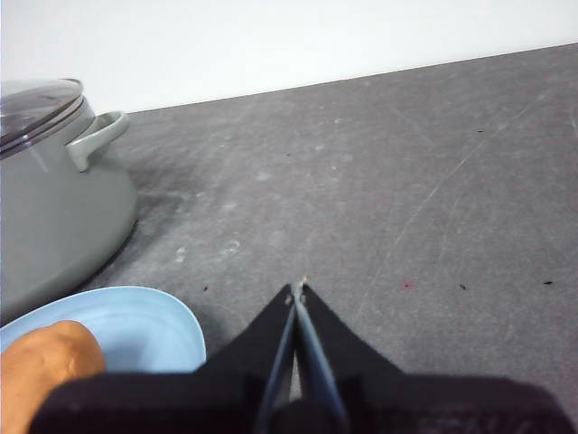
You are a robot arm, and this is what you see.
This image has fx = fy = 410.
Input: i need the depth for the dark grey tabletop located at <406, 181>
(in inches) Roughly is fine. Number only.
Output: 16
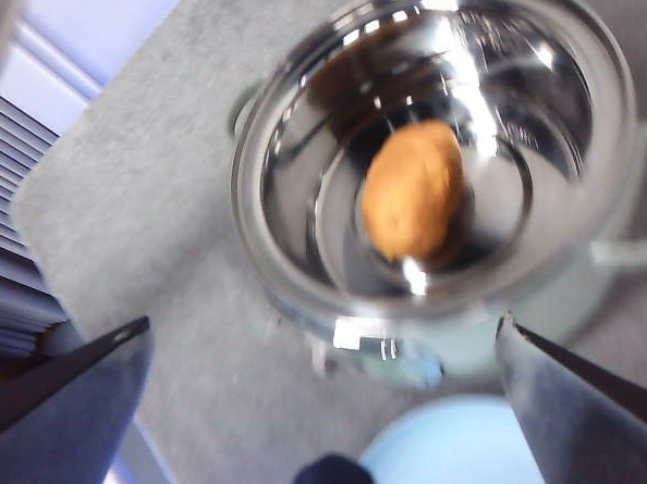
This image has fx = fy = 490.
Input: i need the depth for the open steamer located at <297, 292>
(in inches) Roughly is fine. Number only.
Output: 11
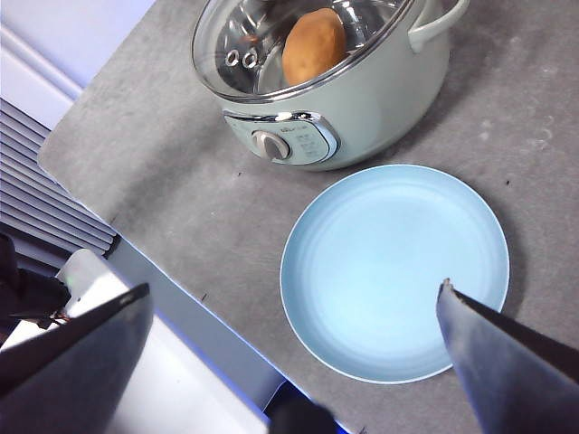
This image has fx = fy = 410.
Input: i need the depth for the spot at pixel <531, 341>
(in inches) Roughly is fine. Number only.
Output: 4
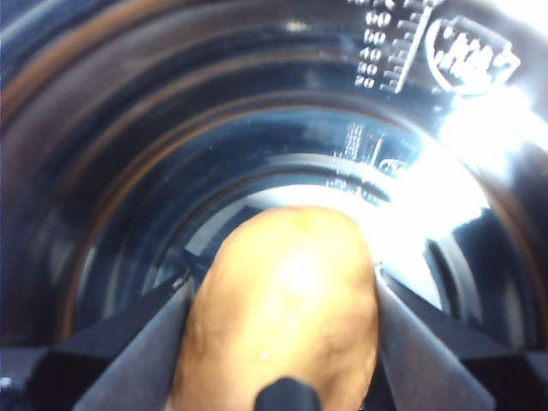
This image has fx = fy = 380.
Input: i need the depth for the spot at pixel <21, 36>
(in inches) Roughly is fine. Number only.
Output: 4
